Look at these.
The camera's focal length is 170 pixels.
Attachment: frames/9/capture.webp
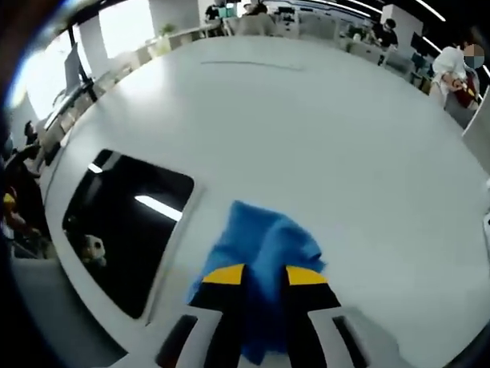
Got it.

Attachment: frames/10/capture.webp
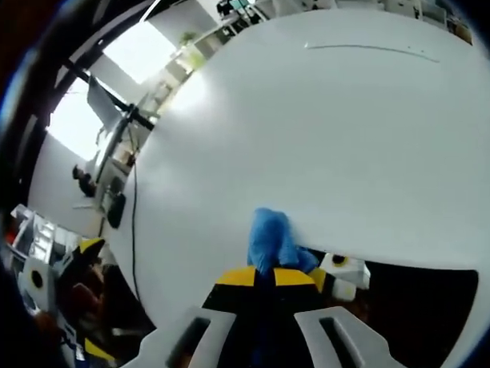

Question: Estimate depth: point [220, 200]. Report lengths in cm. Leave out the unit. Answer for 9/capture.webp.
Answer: 15.6

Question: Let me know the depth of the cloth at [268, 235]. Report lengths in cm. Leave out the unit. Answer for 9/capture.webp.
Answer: 10.8

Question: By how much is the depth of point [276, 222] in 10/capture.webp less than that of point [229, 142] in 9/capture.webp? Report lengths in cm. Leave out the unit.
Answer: 8.5

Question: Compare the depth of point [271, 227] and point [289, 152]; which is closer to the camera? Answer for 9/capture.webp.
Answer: point [271, 227]

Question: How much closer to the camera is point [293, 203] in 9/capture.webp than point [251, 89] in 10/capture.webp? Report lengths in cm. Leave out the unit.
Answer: 12.1

